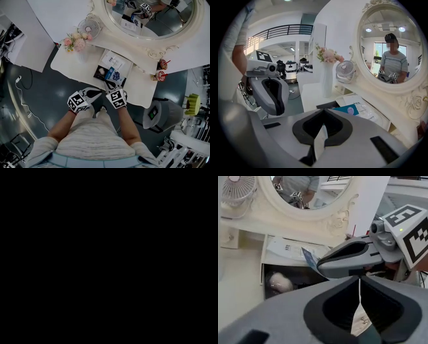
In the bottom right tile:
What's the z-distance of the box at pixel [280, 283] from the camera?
The box at pixel [280, 283] lies at roughly 239 mm from the camera.
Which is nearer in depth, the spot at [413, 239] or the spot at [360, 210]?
Between the spot at [413, 239] and the spot at [360, 210], the one that comes first in depth is the spot at [413, 239].
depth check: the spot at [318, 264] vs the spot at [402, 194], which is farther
For the spot at [318, 264] versus the spot at [402, 194], the deeper object is the spot at [402, 194].
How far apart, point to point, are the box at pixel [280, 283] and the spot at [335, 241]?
The box at pixel [280, 283] and the spot at [335, 241] are 387 mm apart.
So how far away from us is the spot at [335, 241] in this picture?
The spot at [335, 241] lies at roughly 549 mm from the camera.
